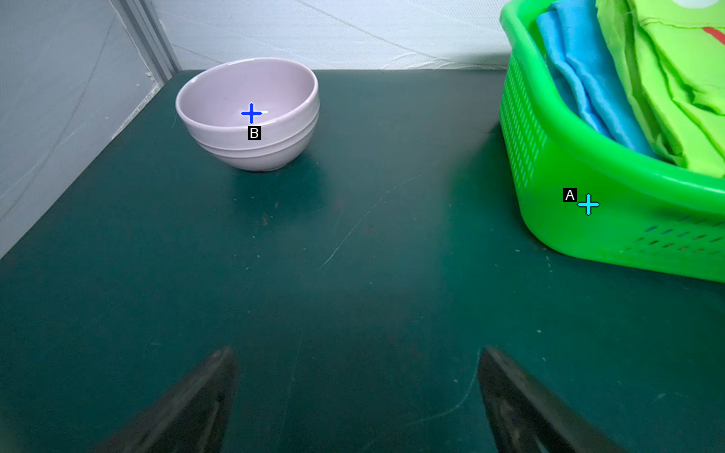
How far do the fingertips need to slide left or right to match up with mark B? 4.4 in to the left
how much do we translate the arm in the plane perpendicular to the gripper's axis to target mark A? 5.2 in to the right; 1.2 in up
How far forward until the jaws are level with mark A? 2.8 in
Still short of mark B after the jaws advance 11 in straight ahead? No
